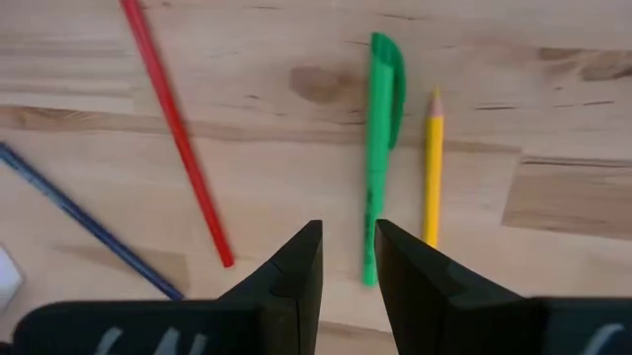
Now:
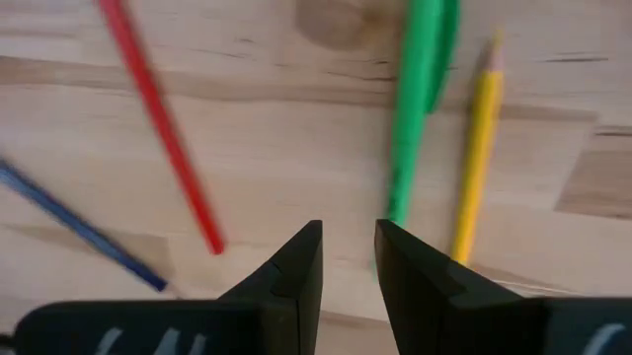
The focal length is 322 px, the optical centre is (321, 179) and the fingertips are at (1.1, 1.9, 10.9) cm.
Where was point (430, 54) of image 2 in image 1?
[387, 104]
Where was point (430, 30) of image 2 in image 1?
[386, 87]
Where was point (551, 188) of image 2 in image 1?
[495, 207]
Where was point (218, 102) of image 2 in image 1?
[232, 142]
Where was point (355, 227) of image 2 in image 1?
[341, 243]
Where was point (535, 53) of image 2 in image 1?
[466, 102]
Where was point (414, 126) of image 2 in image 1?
[381, 157]
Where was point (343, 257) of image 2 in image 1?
[332, 270]
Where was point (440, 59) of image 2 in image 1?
[395, 107]
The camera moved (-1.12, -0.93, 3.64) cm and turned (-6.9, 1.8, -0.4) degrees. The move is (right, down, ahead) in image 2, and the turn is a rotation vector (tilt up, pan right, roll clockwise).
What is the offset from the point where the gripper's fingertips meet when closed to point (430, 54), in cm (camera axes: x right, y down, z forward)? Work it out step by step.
Same point in image 1: (387, 104)
Lens distortion: small
Corrected for the turn = (387, 104) rotated by (6.9, -1.8, 0.4) degrees = (379, 63)
Disparity in x = 379 - 430 = -51 px
Pixels from centre = 379 - 321 = 58 px
Depth = (focal length × move right - pixels from centre × move ahead) / disparity = (322 × (-1.12) - 58 × 3.64) / (-51) = (-360.64 - 211.12) / (-51) = -571.76 / (-51) = 11.2 cm
Right of the camera = (x - centre x) × depth / focal length = (430 - 321) × 11.2 / 322 = 3.8 cm
Down from the camera = (y - centre y) × depth / focal length = (54 - 179) × 11.2 / 322 = -4.3 cm
From the fingertips = (right, down, depth) - fingertips = (3.8, -4.3, 11.2) - (1.1, 1.9, 10.9) = (2.7, -6.2, 0.3) cm
Between the fingers? no
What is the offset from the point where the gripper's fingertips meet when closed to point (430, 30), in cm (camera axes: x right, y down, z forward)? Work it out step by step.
Same point in image 1: (386, 87)
Lens distortion: small
Corrected for the turn = (386, 87) rotated by (6.9, -1.8, 0.4) degrees = (379, 44)
Disparity in x = 379 - 430 = -51 px
Pixels from centre = 379 - 321 = 58 px
Depth = (focal length × move right - pixels from centre × move ahead) / disparity = (322 × (-1.12) - 58 × 3.64) / (-51) = (-360.64 - 211.12) / (-51) = -571.76 / (-51) = 11.2 cm
Right of the camera = (x - centre x) × depth / focal length = (430 - 321) × 11.2 / 322 = 3.8 cm
Down from the camera = (y - centre y) × depth / focal length = (30 - 179) × 11.2 / 322 = -5.2 cm
From the fingertips = (right, down, depth) - fingertips = (3.8, -5.2, 11.2) - (1.1, 1.9, 10.9) = (2.7, -7.1, 0.3) cm
Between the fingers? no
